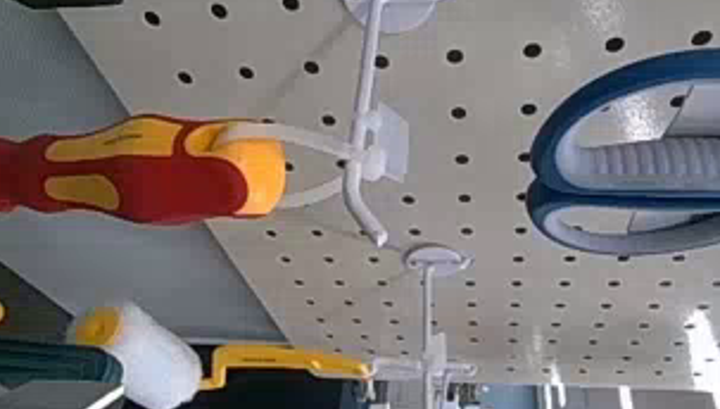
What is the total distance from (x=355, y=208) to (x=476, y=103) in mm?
112

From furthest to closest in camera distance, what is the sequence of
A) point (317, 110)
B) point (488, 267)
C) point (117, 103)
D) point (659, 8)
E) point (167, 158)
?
1. point (488, 267)
2. point (117, 103)
3. point (317, 110)
4. point (659, 8)
5. point (167, 158)

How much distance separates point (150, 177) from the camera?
5.26 inches

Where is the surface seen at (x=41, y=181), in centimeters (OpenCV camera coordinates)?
(-8.8, -0.6, 14.4)

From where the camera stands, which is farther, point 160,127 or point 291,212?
point 291,212

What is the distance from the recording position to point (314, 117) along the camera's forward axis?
233 millimetres

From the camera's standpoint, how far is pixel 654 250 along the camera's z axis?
0.471 ft

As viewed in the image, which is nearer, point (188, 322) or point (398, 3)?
point (398, 3)

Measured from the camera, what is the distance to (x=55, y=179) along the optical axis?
143mm

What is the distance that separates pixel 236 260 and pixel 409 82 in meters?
0.190

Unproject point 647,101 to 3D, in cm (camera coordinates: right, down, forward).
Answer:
(11.5, -4.1, 20.1)

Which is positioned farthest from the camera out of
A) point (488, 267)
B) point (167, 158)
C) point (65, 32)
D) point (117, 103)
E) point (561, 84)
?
point (488, 267)

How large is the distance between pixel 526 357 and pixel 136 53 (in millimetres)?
354

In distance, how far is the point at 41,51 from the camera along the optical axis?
262 mm

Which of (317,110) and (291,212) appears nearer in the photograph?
(317,110)

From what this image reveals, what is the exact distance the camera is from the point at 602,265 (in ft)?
0.970

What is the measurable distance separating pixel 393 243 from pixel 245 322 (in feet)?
0.829

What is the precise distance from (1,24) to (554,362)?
43.0 cm

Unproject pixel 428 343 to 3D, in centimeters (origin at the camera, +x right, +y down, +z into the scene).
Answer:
(3.7, 7.5, 27.7)

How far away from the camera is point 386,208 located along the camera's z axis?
0.279 m

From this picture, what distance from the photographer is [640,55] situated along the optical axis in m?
0.186

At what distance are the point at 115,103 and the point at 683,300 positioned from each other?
0.358 meters

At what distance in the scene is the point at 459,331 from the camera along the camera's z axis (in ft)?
1.278
